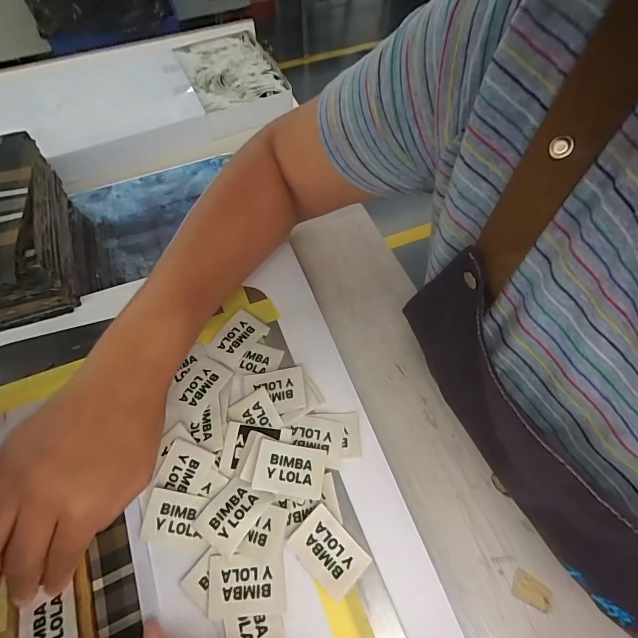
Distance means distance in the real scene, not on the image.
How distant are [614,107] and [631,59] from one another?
1.9 centimetres

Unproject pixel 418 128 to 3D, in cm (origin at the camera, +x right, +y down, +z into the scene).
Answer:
(6.5, -12.4, 24.7)

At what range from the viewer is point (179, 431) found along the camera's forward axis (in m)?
0.291

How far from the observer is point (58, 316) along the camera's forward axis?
1.137 ft

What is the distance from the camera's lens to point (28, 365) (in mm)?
328

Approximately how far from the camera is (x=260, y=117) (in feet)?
1.632

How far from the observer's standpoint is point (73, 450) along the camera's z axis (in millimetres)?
218

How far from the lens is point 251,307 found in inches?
13.76

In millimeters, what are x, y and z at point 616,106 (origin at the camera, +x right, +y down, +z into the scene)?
(135, -97, 173)

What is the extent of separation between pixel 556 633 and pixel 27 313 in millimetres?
475

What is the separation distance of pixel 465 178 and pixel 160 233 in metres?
0.307

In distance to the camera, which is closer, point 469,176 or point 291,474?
point 469,176

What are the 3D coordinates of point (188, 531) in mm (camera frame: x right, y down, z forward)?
(-90, 146, 262)

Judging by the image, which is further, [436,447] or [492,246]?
[436,447]

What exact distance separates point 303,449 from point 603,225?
229 millimetres

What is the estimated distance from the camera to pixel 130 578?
252 millimetres

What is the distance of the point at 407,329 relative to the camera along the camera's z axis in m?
0.363

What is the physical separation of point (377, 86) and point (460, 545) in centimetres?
32.7

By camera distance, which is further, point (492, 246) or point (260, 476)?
point (260, 476)

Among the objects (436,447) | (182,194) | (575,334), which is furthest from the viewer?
(182,194)

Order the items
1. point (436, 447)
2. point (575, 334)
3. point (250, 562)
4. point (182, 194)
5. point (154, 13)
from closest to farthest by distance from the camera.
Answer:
point (575, 334)
point (250, 562)
point (436, 447)
point (182, 194)
point (154, 13)

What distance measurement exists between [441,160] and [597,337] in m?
0.138

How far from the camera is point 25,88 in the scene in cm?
46.5
